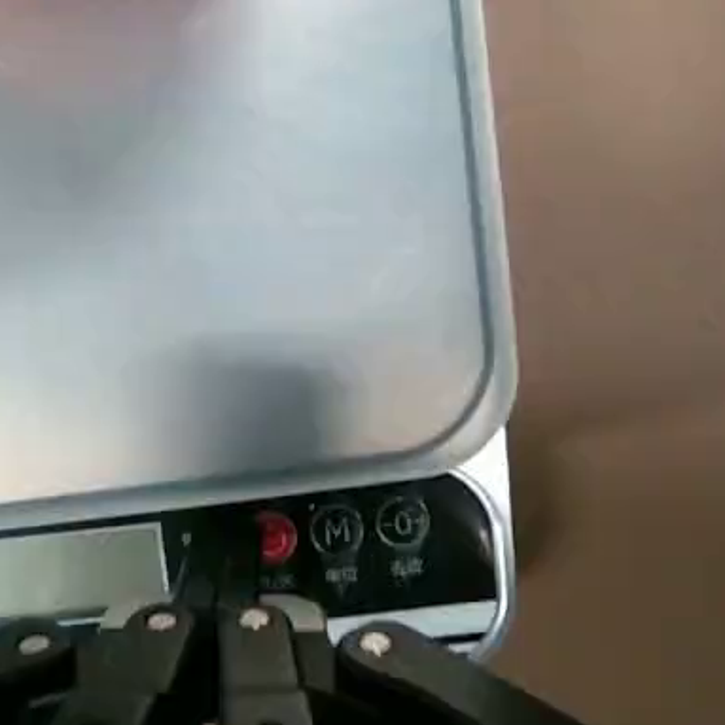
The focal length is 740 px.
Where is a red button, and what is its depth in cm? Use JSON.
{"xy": [277, 530], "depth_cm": 15.9}
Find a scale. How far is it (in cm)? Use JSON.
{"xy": [122, 252], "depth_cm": 13.9}
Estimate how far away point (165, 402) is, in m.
0.142
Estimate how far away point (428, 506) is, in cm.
16.0
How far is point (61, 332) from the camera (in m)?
0.140
